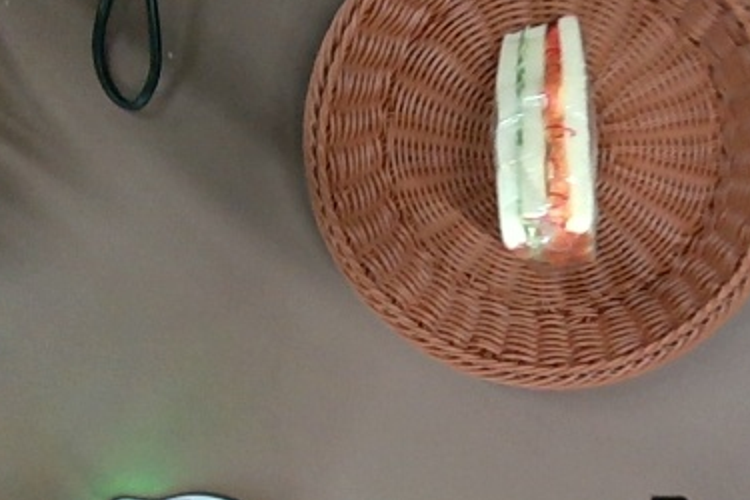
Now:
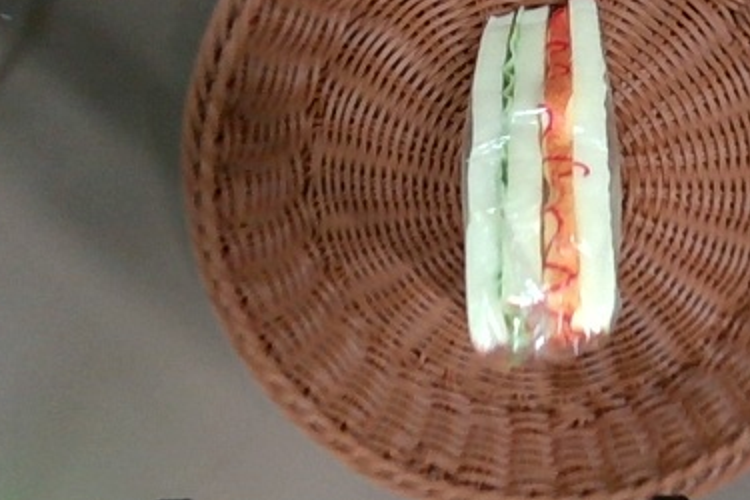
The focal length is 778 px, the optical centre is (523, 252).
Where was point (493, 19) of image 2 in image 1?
[508, 35]
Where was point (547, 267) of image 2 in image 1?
[550, 194]
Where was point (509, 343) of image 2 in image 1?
[526, 242]
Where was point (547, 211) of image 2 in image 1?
[548, 160]
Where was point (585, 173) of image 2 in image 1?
[572, 134]
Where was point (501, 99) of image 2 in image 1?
[515, 89]
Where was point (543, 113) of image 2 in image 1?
[543, 97]
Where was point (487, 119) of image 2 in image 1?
[507, 103]
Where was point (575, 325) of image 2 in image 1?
[568, 228]
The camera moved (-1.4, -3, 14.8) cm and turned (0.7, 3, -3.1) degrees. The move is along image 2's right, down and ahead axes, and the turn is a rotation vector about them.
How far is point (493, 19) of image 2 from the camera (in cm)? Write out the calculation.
Match in image 1: (508, 35)
Lens distortion: small
Corrected for the turn = (508, 35) rotated by (-0.7, -3, 3.1) degrees = (479, 43)
Shift in y = 43 - 19 = 24 px
Pixels from centre = 43 - 252 = -209 px
Depth = (focal length * move down - pixels from centre * move ahead) / shift = (778 * (-3) - (-209) * 14.8) / 24 = (-2334 - (-3093.2)) / 24 = 759.2 / 24 = 31.6 cm
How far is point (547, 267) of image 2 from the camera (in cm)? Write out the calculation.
Match in image 1: (550, 194)
Lens distortion: small
Corrected for the turn = (550, 194) rotated by (-0.7, -3, 3.1) degrees = (512, 204)
Shift in y = 204 - 267 = -63 px
Pixels from centre = 204 - 252 = -48 px
Depth = (focal length * move down - pixels from centre * move ahead) / shift = (778 * (-3) - (-48) * 14.8) / (-63) = (-2334 - (-710.4)) / (-63) = -1623.6 / (-63) = 25.8 cm
